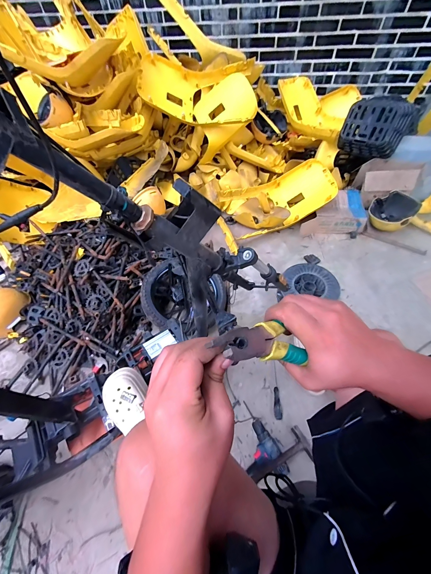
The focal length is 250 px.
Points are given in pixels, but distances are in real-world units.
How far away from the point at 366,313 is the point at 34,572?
1555mm

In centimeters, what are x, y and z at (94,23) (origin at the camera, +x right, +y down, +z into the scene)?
(-73.8, -160.9, 152.7)

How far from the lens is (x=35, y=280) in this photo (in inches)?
48.23

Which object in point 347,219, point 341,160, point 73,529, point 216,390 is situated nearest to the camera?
point 216,390

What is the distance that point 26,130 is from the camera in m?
0.26

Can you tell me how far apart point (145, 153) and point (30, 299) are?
122.4cm

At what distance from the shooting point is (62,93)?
1402 mm

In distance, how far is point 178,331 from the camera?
873mm

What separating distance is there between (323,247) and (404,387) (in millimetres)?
1392

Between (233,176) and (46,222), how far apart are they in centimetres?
121.4

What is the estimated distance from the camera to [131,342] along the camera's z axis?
1173mm

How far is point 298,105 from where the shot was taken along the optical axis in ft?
6.28

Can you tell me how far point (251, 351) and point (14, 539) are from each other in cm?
113.2

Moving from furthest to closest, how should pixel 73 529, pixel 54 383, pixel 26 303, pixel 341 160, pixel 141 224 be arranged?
pixel 341 160 → pixel 26 303 → pixel 54 383 → pixel 73 529 → pixel 141 224

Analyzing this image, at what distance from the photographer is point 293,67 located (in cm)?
190.1

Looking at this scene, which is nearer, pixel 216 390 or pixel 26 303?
pixel 216 390

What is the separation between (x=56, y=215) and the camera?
1.45 metres

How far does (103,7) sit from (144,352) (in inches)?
97.76

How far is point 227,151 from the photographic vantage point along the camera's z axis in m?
1.76

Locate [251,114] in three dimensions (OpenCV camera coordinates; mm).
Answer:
(224, -1074, 1551)

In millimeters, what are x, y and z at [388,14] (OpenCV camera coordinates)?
(1108, -1745, 1601)

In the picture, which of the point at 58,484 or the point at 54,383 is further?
the point at 54,383
